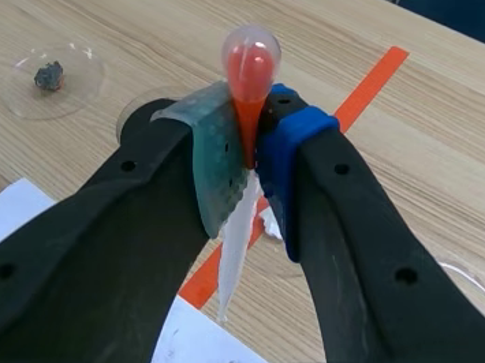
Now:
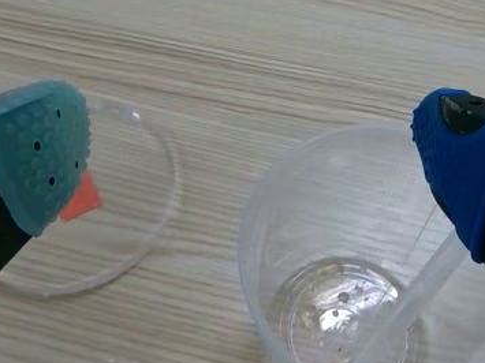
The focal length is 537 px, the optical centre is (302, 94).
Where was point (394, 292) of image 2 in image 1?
out of view
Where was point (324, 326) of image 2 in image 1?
out of view
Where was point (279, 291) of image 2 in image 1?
out of view
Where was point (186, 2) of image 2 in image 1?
out of view
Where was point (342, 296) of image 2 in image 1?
out of view
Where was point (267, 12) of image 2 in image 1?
out of view
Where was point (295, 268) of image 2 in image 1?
out of view
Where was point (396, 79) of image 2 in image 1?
out of view
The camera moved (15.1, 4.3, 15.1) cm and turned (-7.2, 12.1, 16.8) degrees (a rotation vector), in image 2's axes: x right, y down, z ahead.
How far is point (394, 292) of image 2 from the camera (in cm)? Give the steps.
Match in image 1: out of view, so can't triangulate
Estimated depth ~ 22.5 cm
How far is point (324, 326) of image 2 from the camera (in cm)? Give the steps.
Match in image 1: out of view, so can't triangulate
Estimated depth ~ 21.6 cm
